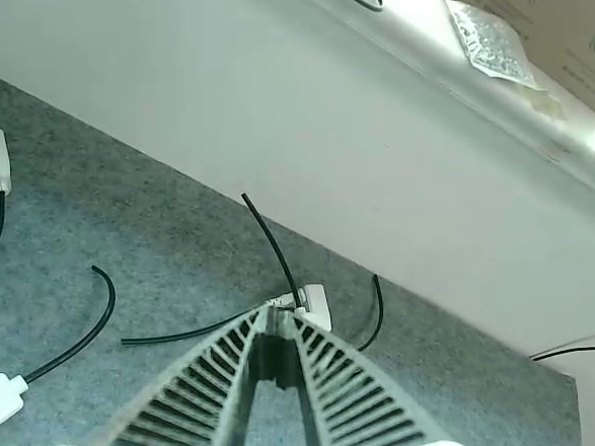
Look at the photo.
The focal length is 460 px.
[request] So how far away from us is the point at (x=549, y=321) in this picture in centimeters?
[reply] 52.5 centimeters.
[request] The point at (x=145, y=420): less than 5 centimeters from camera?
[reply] Nope
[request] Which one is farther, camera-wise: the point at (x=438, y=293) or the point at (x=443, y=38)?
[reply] The point at (x=438, y=293) is more distant.
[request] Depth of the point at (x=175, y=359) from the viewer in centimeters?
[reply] It's about 38.2 centimeters away.
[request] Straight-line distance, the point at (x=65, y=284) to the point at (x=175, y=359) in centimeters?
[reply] Roughly 10.7 centimeters in a straight line.
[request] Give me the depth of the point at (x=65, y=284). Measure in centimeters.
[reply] Approximately 37.7 centimeters.
